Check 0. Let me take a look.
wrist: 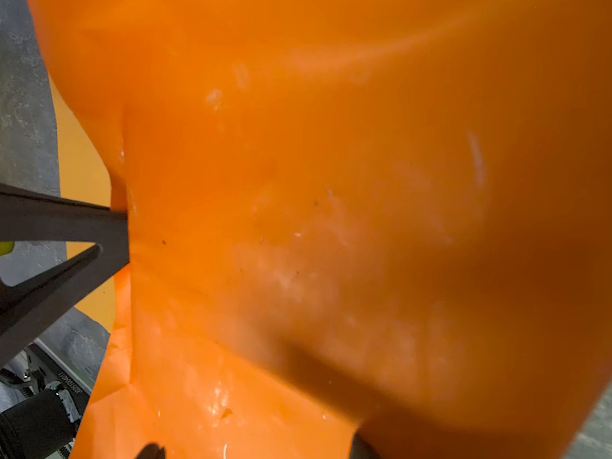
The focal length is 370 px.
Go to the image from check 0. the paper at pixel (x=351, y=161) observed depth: 0.087 m
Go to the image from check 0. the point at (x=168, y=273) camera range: 0.126 m
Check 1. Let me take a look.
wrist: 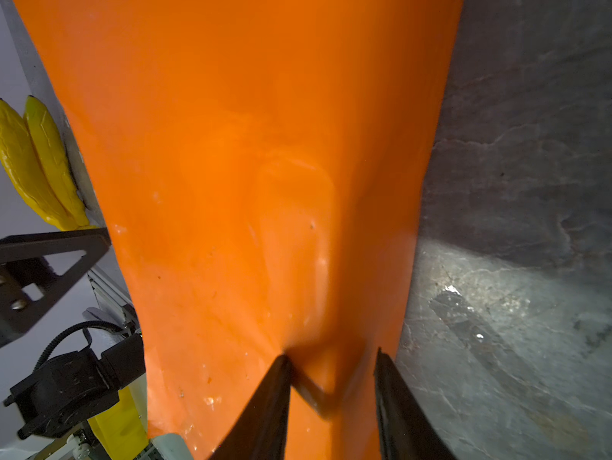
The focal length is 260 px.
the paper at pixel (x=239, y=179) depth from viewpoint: 0.073 m
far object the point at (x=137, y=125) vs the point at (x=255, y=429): The point at (x=137, y=125)
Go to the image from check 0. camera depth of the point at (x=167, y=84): 0.107 m
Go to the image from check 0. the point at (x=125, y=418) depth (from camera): 0.151 m
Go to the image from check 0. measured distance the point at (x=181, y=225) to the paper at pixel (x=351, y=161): 0.061 m
